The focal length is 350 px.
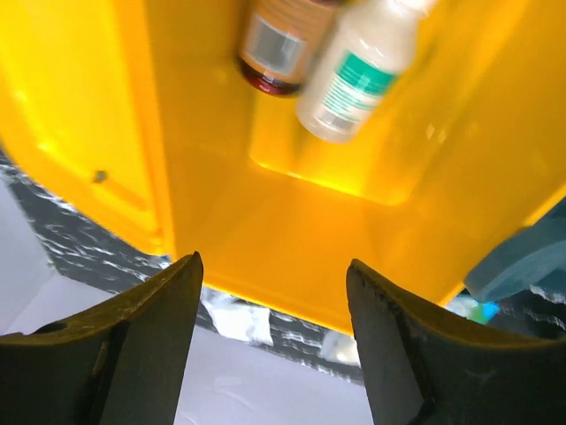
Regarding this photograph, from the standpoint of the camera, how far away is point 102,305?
0.090 metres

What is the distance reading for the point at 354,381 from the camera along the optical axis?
61.2 cm

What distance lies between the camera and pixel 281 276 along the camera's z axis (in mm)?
245

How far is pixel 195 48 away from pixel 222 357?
22.32 inches

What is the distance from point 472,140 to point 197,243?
0.182 metres

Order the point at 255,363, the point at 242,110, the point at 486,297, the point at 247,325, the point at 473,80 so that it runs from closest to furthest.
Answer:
the point at 486,297, the point at 473,80, the point at 242,110, the point at 247,325, the point at 255,363

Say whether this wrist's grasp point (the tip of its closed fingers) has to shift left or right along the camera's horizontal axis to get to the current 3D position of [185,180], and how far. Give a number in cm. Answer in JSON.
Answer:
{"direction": "left", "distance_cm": 4.9}

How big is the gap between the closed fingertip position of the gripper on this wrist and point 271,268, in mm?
100

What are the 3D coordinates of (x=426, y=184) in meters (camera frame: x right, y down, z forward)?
(0.111, -0.022, 0.256)

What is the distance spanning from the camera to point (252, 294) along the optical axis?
0.233 meters

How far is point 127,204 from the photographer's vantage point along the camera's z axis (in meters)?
0.246

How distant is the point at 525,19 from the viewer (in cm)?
17.5

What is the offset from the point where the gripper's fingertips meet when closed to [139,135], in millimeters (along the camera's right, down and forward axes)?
(-59, -54, 4)

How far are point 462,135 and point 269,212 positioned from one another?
5.71 inches

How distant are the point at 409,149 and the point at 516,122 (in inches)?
3.77

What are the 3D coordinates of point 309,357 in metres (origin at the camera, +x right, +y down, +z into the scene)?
(0.057, 0.243, 0.592)

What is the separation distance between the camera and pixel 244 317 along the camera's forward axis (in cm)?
51.9

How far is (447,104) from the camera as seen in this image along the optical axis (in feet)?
0.726

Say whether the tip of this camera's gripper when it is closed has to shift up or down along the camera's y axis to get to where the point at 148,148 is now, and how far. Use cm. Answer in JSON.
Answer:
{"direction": "up", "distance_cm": 5.0}

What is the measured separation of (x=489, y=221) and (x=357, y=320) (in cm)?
8.0

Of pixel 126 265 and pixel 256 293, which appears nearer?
pixel 256 293

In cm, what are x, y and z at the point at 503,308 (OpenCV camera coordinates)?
(23.7, 9.8, 35.9)

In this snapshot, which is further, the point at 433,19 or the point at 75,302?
the point at 75,302

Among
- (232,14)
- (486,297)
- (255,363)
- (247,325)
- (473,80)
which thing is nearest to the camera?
(486,297)

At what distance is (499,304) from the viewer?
0.356 metres

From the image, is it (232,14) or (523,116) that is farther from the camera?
(232,14)

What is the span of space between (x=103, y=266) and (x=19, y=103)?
15.10 inches
